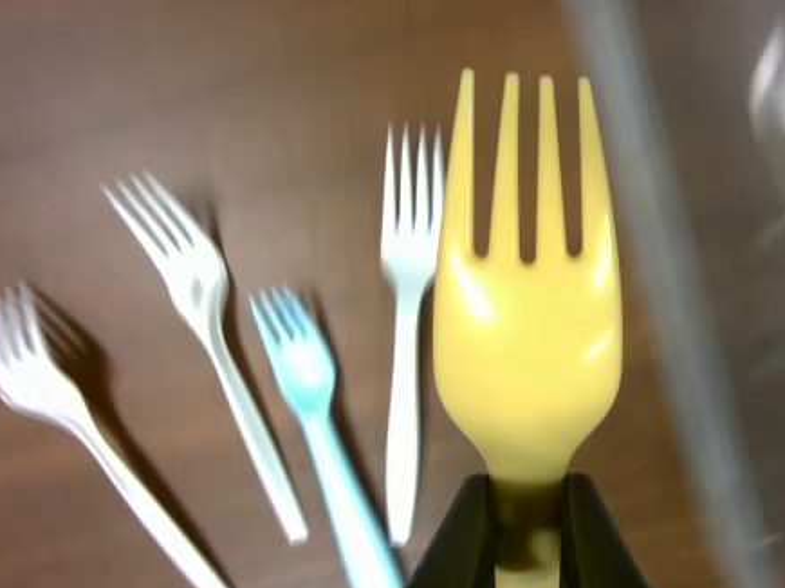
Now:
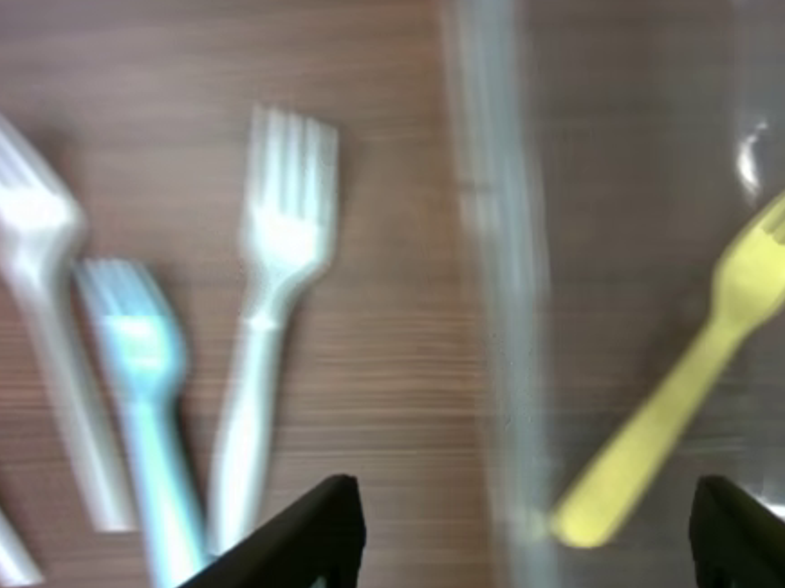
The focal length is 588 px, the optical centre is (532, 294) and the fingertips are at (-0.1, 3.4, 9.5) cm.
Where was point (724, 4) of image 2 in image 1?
out of view
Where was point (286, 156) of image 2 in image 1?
[415, 174]
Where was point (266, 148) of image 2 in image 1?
[397, 171]
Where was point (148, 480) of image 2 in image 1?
[326, 486]
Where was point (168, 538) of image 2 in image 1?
[353, 535]
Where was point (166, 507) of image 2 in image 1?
[347, 507]
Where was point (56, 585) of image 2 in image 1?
out of view
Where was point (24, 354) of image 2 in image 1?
[194, 397]
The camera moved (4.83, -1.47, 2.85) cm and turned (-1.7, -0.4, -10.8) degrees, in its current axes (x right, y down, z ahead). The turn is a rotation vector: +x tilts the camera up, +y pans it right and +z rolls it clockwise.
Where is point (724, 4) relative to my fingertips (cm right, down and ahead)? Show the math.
Same point in image 1: out of view, so can't triangulate
Depth ~ 20.0 cm
Right of the camera ~ 6.6 cm
Down from the camera ~ -10.0 cm
Offset = (right, down, depth) - fingertips = (6.6, -10.0, 20.0) - (-0.1, 3.4, 9.5) = (6.7, -13.4, 10.5) cm
Between the fingers? no
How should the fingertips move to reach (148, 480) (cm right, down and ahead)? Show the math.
Same point in image 1: (326, 486)
Lens distortion: small
Without the rotation = (326, 486) rotated by (1.7, 0.4, 10.8) degrees = (302, 426)
Parallax in x = 302 - 148 = 154 px
Pixels from centre = 302 - 532 = -230 px
Depth = (focal length * move right - pixels from centre * move ahead) / parallax = (588 * 4.83 - (-230) * 2.85) / 154 = (2840.04 - (-655.5)) / 154 = 3495.54 / 154 = 22.7 cm
Right of the camera ~ -15.0 cm
Down from the camera ~ 7.3 cm
Offset = (right, down, depth) - fingertips = (-15.0, 7.3, 22.7) - (-0.1, 3.4, 9.5) = (-14.9, 3.9, 13.2) cm
Between the fingers? no
